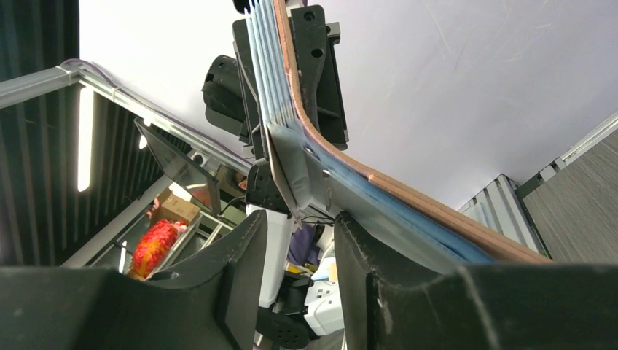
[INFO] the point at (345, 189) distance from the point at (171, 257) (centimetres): 414.8
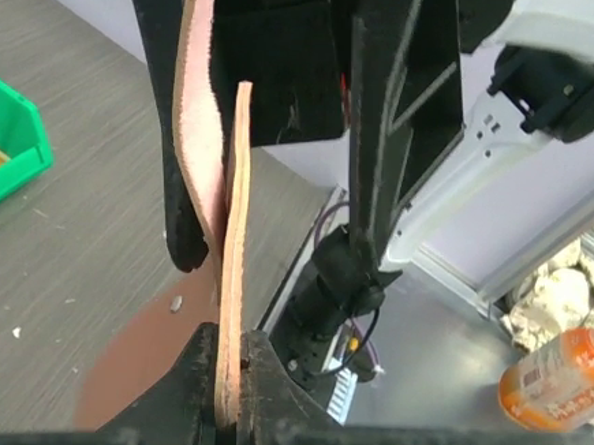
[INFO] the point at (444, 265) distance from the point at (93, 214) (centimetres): 57.2
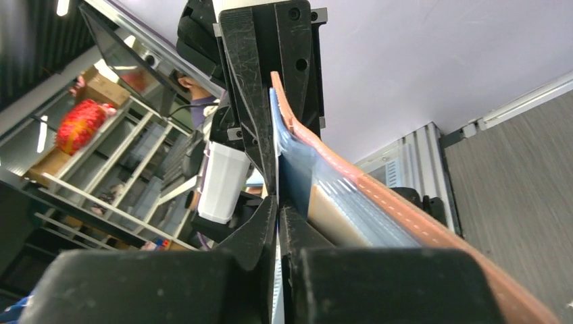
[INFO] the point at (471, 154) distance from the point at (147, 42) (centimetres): 70.4
